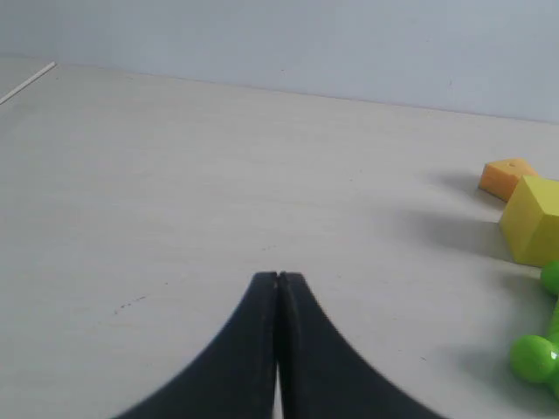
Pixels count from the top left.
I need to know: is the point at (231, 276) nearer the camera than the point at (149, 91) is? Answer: yes
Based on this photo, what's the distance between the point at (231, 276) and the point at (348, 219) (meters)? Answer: 0.134
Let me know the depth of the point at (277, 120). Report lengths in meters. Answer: 0.570
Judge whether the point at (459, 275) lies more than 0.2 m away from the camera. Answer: yes
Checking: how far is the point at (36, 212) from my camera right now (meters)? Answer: 0.383
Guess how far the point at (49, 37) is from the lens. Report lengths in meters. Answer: 0.637
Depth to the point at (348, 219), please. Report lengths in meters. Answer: 0.415
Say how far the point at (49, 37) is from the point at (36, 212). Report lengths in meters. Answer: 0.372
